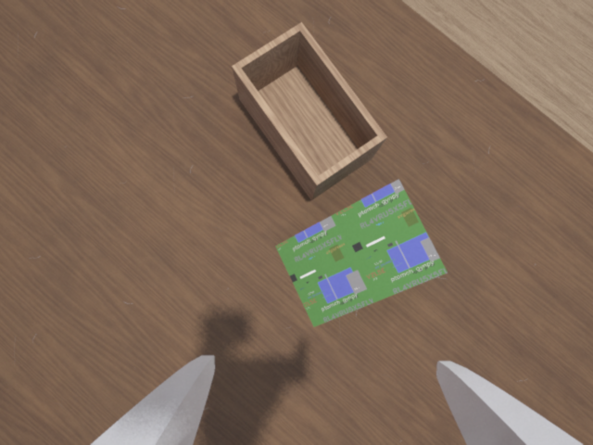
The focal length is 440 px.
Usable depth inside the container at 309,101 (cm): 7.6
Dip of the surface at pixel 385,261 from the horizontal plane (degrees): 33
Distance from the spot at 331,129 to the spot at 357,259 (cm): 16.6
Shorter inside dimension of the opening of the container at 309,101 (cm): 7.6
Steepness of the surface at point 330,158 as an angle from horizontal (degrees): 0
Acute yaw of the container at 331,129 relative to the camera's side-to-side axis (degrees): 55
